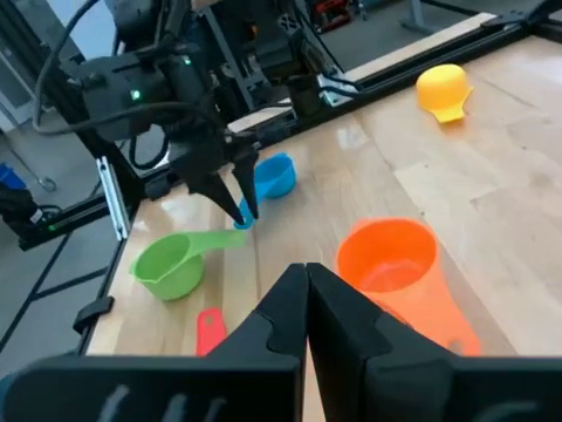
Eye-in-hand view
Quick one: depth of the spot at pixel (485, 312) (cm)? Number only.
29.9
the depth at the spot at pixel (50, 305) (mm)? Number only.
2157
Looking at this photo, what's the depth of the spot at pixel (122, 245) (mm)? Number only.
601
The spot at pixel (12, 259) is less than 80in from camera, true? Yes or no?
No.
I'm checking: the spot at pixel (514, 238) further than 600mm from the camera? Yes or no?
No.
